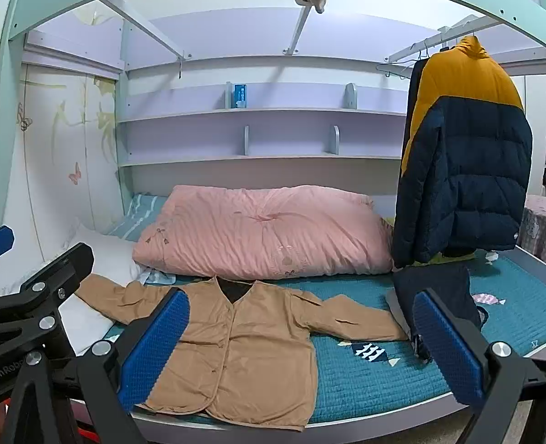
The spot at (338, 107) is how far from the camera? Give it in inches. Approximately 55.1 in
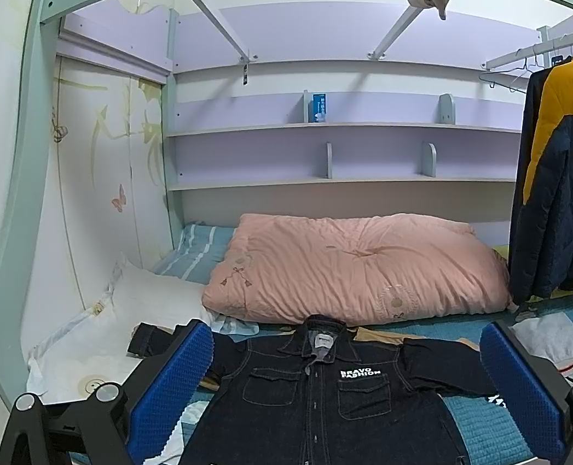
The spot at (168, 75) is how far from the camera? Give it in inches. Approximately 54.3 in
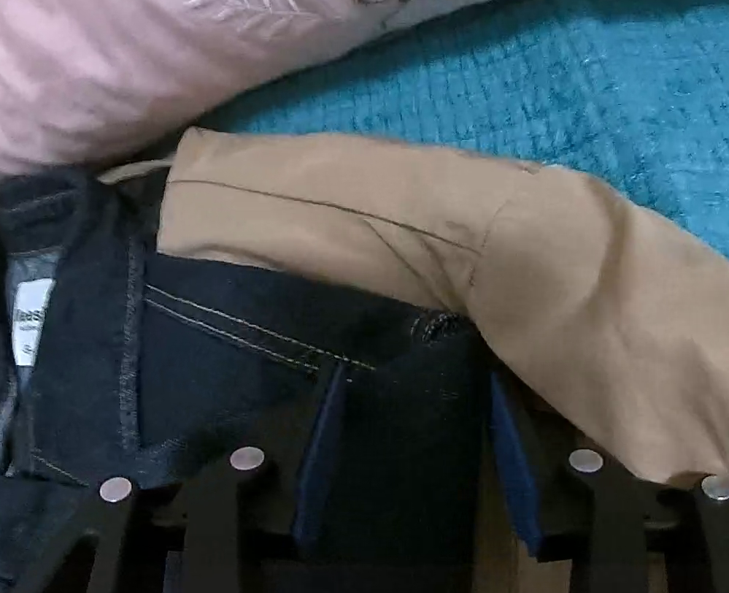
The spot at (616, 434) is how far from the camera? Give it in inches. Approximately 3.1 in
